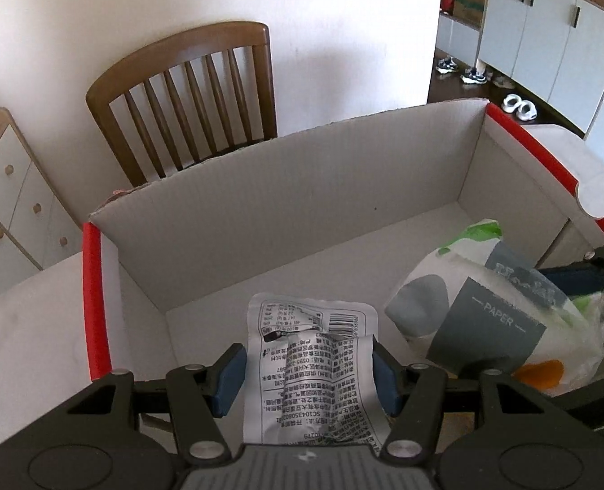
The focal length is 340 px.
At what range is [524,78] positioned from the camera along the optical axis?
164.1 centimetres

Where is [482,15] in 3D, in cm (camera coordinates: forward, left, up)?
(167.6, -122.9, 163.2)

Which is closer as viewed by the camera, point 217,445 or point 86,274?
point 217,445

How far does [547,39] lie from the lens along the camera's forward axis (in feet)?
4.30

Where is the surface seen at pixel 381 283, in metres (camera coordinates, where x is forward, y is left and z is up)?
(0.239, -0.058, -0.028)

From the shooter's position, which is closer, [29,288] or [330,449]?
[330,449]

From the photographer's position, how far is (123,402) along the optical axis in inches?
2.78

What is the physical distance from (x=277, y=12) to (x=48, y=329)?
2.778 feet

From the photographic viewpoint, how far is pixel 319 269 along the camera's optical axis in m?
0.25

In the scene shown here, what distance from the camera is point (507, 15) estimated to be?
1484mm

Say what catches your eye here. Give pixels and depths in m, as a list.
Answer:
- white packet (304,362): 0.135 m
- white cardboard box (94,295): 0.129 m
- pack (489,325): 0.130 m
- brown wooden chair (184,102): 0.764 m

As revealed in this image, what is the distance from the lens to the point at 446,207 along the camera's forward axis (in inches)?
11.00

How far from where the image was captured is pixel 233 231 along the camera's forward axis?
205 mm

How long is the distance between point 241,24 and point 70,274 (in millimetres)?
680

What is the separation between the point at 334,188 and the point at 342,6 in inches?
32.82

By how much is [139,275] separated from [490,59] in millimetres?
2556

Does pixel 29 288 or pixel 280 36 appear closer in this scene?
pixel 29 288

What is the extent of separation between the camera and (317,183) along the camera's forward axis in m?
0.20
